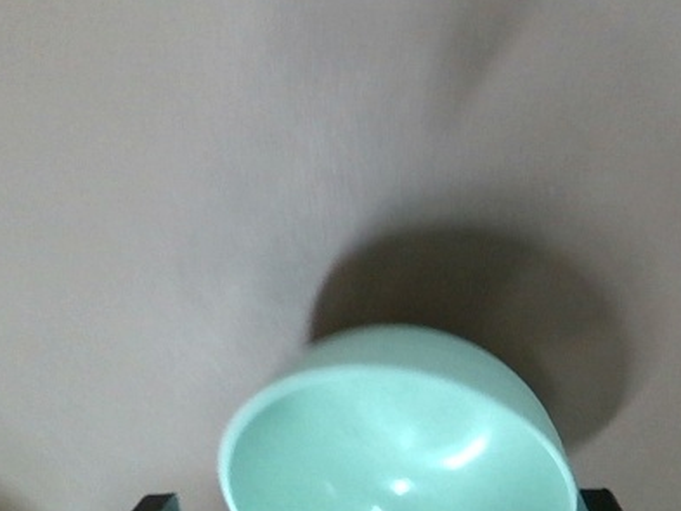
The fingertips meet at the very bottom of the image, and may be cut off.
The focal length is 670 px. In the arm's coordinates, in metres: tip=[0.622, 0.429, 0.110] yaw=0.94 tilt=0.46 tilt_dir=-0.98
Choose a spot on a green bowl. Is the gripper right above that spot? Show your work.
Green bowl: pixel (394, 470)
Spot straight below the gripper: (442, 267)
Gap right in the picture ≈ -0.017 m
Gap up in the picture ≈ -0.088 m
Picture right, in the arm's axes = (cos(yaw), sin(yaw)) = (cos(0.94), sin(0.94)) = (0.590, 0.808)
Picture up, in the arm's axes = (-sin(yaw), cos(yaw)) = (-0.808, 0.590)
Move = gap right × picture right + gap up × picture up = -0.017 × (0.590, 0.808) + (-0.088) × (-0.808, 0.590) = (0.061, -0.066) m
Target = tip + move = (0.622, 0.429) + (0.061, -0.066) = (0.683, 0.363) m
Length of the move = √(0.061² + (-0.066)²) = 0.090 m
Lined up (within 0.02 m)? 0.090 ≥ 0.02, so no
